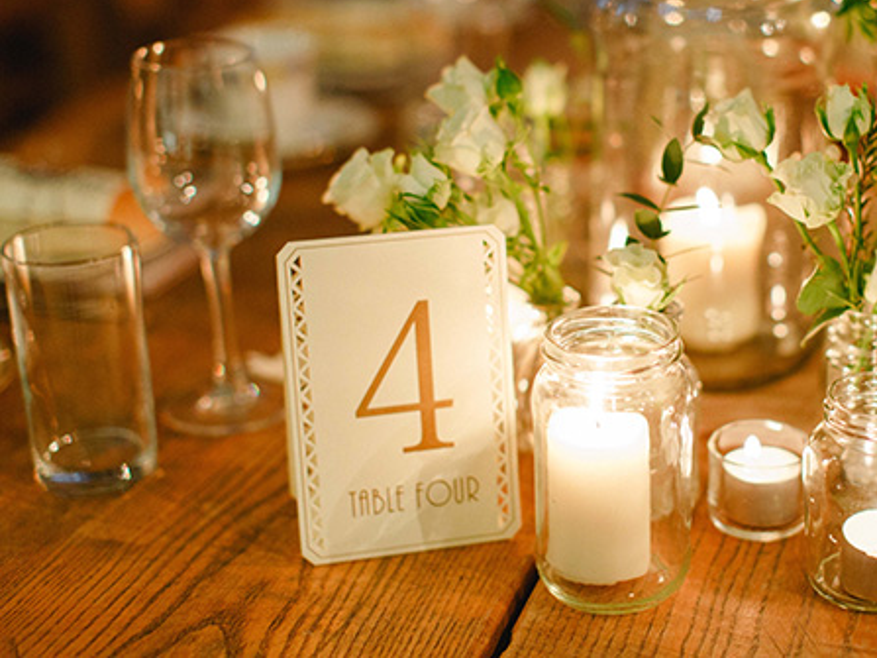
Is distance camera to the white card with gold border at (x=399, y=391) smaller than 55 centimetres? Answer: No
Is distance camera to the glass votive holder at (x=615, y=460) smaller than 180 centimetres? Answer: Yes
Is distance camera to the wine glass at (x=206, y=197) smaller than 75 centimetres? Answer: No
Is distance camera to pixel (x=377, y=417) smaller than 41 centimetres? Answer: No
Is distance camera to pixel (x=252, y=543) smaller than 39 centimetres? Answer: No
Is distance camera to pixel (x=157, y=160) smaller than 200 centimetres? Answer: Yes
